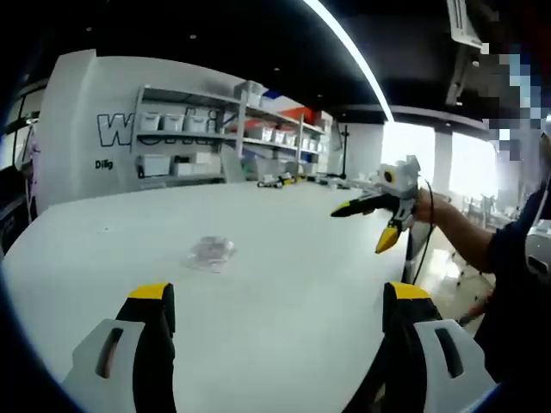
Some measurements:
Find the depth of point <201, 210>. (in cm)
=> 63.5 cm
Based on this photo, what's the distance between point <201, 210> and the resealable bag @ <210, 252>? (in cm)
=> 32.6 cm
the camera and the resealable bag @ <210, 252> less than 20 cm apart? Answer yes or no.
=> no
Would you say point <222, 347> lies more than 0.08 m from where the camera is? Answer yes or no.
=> yes
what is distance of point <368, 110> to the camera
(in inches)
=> 170.7 in
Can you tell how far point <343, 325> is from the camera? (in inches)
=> 7.6 in
